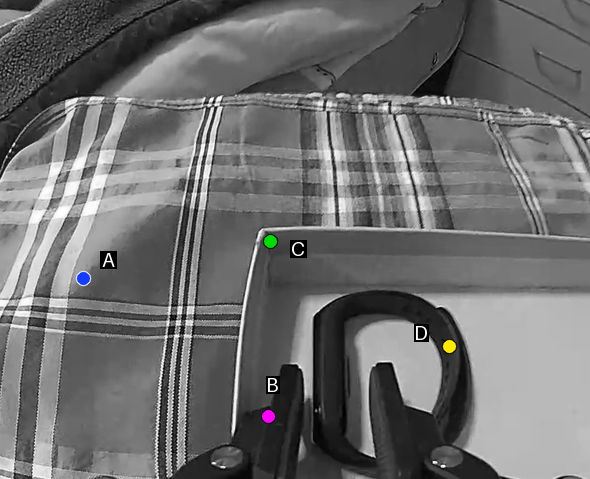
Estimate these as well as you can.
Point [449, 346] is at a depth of 13.2 cm.
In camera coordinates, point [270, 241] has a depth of 13.9 cm.
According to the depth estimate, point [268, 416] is 9.4 cm from the camera.
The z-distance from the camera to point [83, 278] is 15.2 cm.
